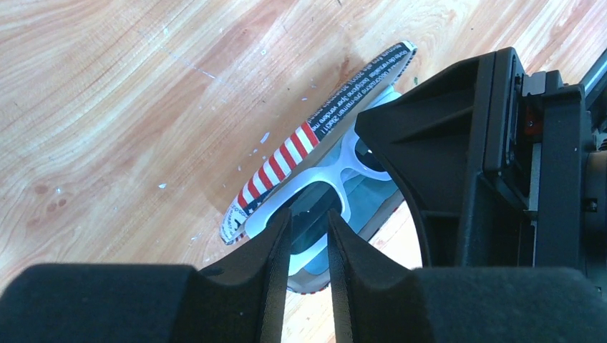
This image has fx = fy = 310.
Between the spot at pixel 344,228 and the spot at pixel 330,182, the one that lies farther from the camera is the spot at pixel 330,182.
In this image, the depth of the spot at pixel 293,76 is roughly 0.206 m.
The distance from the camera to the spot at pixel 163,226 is 0.191 m.
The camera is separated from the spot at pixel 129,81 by 0.169 m.
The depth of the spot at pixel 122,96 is 0.169 m.
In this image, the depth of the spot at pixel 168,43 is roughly 0.173 m.
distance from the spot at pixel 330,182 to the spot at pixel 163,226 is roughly 0.108 m
